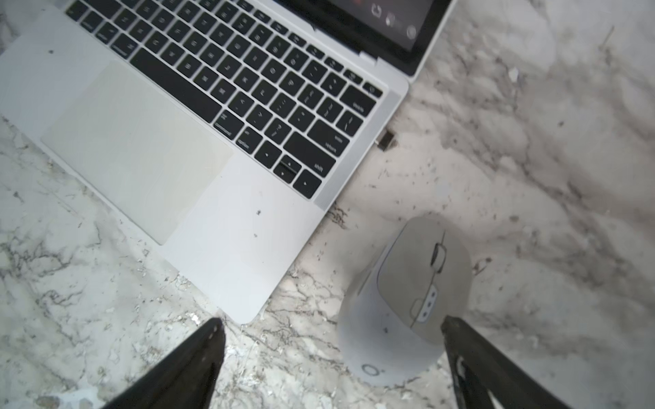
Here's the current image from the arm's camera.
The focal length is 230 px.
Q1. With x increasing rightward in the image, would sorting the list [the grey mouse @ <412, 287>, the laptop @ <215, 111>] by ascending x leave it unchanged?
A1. no

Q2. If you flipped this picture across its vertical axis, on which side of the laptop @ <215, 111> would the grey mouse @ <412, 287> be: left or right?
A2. left

